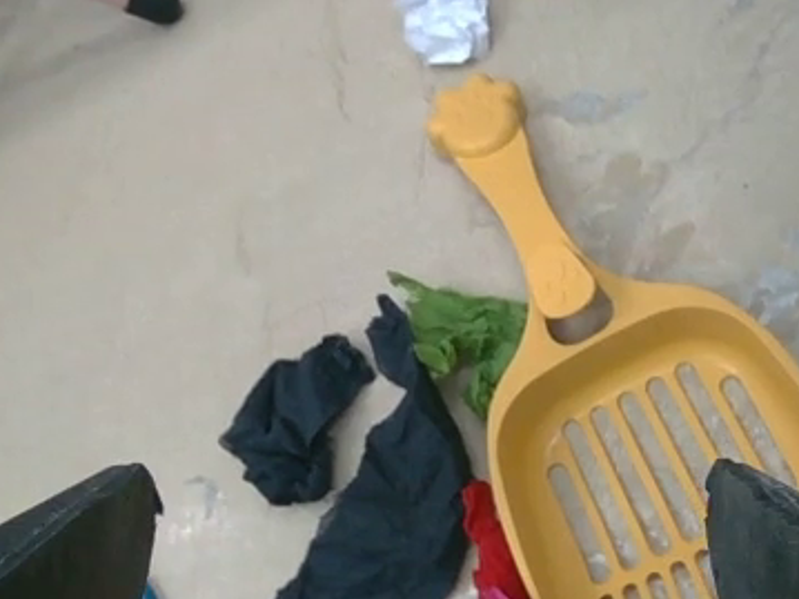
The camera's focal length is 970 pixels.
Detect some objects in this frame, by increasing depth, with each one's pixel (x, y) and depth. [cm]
- green crumpled cloth: [455, 330], 35.3 cm
- black cloth: [279, 430], 36.9 cm

